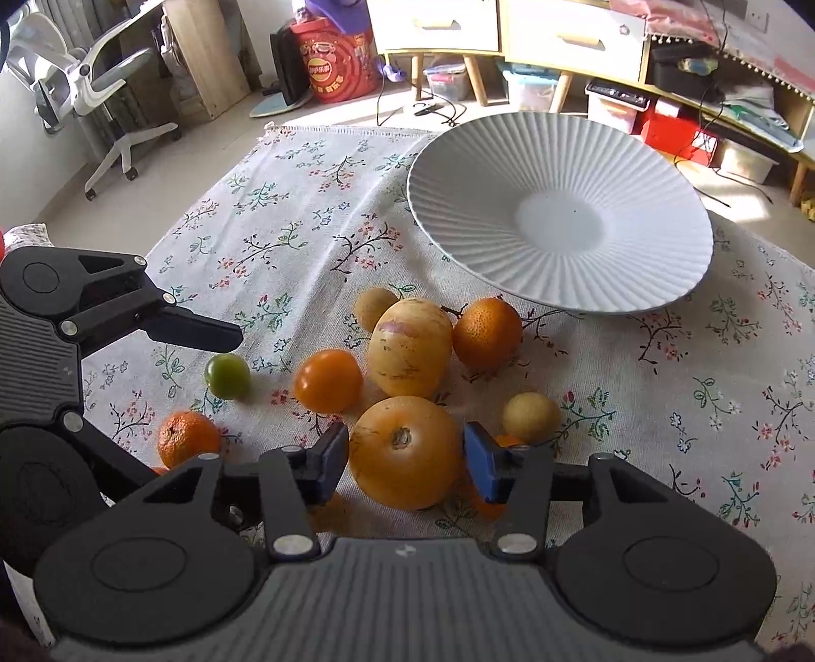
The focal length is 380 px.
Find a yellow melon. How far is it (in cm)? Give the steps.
Location: (410, 348)
Edge pixels: (368, 345), (451, 349)
Size in pixels = √((451 - 368)² + (349 - 345)²) = 83 px
True size ≈ 3.8 cm
Distance = focal length · true size / size in pixels = 380 · 3.8 / 83 = 17.4 cm
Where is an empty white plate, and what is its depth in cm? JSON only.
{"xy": [560, 168], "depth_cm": 25.7}
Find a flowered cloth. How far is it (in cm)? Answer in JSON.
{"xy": [316, 214], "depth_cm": 27.9}
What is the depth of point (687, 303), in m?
0.199
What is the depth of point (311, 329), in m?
0.223
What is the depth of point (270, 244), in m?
0.269
